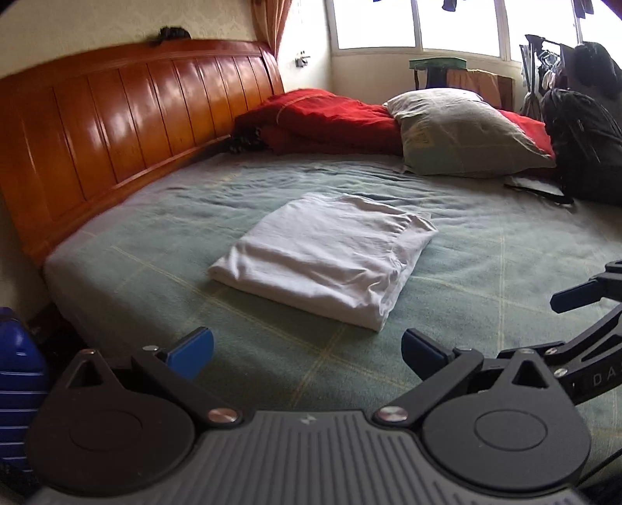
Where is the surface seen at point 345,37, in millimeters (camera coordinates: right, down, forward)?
(338, -2066, 2057)

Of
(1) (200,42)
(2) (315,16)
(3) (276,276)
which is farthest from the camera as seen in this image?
(2) (315,16)

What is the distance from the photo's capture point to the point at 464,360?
8.0 cm

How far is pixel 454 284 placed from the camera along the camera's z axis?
318mm

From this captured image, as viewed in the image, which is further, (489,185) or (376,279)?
(489,185)

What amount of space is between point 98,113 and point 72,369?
93.0cm

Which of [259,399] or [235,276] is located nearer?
[259,399]

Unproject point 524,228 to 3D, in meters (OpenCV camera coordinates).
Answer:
(0.392, -0.062, 0.418)

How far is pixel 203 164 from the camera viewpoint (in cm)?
100.2

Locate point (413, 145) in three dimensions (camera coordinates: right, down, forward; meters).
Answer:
(0.287, -0.319, 0.711)

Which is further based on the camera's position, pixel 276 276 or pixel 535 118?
pixel 535 118

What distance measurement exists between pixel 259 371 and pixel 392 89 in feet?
8.431

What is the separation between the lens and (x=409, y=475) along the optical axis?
0.131 ft

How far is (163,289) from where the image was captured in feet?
1.183

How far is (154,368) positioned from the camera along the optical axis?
76 mm

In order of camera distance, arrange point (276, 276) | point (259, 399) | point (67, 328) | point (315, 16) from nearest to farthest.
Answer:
1. point (259, 399)
2. point (276, 276)
3. point (67, 328)
4. point (315, 16)

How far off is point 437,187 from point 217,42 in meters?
1.169

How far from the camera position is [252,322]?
30.0cm

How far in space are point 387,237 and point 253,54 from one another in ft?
4.619

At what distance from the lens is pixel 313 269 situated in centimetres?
33.5

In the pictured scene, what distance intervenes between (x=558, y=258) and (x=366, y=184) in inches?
17.05

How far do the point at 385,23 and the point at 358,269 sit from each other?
266.8cm

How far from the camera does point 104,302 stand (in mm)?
365
